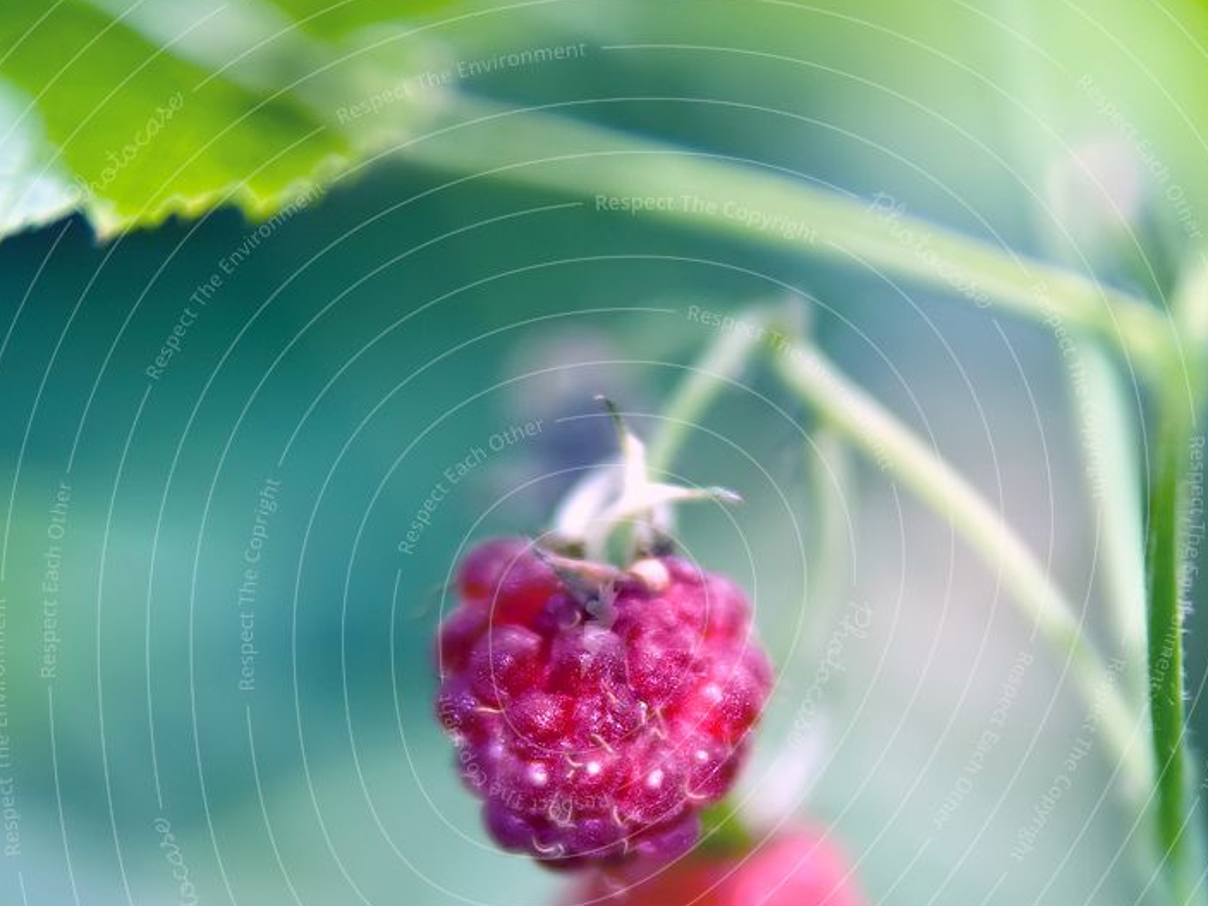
**As seen in the photo, which lies farther from the camera: the red raspberry at pixel [598, 698] or the green stem at pixel [774, 212]?
Options: the green stem | the red raspberry**
the green stem

**need width of the red raspberry at pixel [598, 698]
Answer in m.**
0.015 m

**What's the straight distance from the red raspberry at pixel [598, 698] over to the green stem at pixel [774, 212]?
Options: 0.036 m | 0.066 m | 0.020 m**
0.036 m

